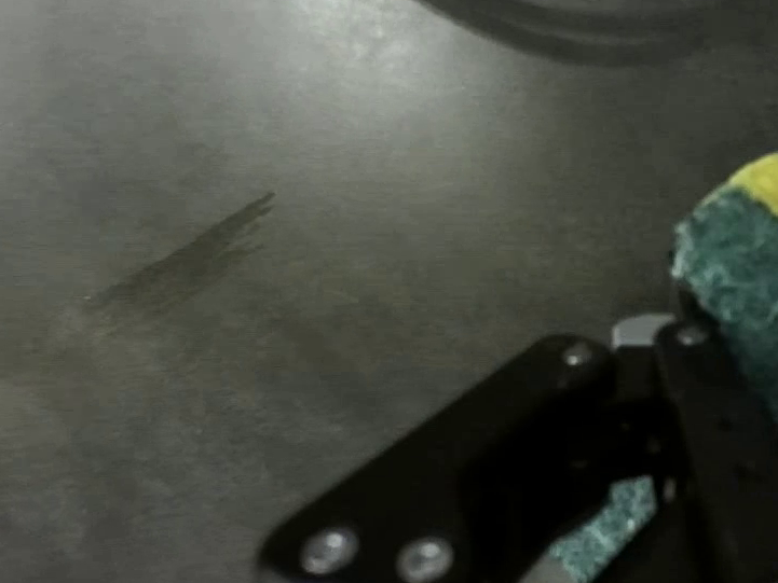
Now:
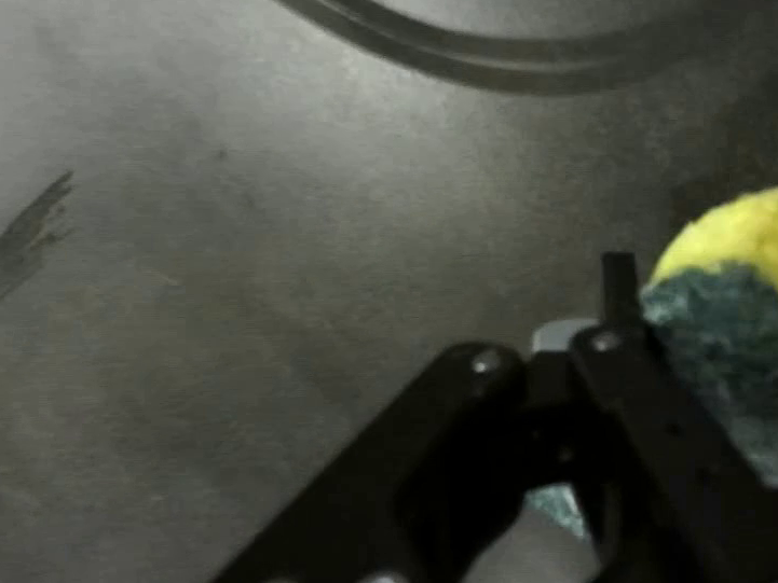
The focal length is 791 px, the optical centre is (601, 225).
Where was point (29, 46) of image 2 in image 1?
[255, 80]
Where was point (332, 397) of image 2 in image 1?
hidden
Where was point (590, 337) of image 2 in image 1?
on the gripper
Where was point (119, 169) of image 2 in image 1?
[320, 196]
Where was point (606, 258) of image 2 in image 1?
moved
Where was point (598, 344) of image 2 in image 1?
on the gripper
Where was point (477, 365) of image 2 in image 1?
on the gripper
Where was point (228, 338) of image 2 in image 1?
[395, 354]
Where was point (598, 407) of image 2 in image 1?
on the gripper
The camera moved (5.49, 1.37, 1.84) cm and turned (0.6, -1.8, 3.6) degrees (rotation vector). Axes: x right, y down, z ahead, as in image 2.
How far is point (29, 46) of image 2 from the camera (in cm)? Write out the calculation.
Same point in image 1: (255, 80)
Lens distortion: small
Corrected for the turn = (255, 80) rotated by (-0.6, 1.8, -3.6) degrees = (277, 111)
Shift in x = 277 - 29 = 248 px
Pixels from centre = 277 - 601 = -324 px
Depth = (focal length × move right - pixels from centre × move ahead) / shift = (791 × 5.49 - (-324) × 1.84) / 248 = (4342.59 - (-596.16)) / 248 = 4938.75 / 248 = 19.9 cm
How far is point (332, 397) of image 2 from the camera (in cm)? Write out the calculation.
Same point in image 1: hidden, so can't triangulate
Depth by eye ≈ 23.3 cm
